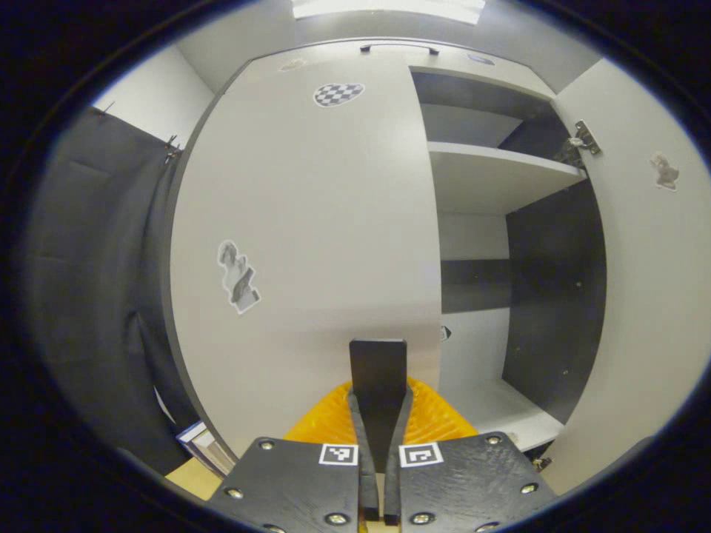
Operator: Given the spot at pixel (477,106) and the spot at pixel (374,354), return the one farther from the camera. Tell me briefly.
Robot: Farther: the spot at pixel (477,106)
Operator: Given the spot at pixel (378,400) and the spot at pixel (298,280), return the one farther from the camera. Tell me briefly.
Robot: Farther: the spot at pixel (298,280)
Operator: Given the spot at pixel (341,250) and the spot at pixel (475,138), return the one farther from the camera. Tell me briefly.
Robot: Farther: the spot at pixel (475,138)
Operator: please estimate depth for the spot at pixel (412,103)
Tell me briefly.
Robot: Its depth is about 18.7 cm.
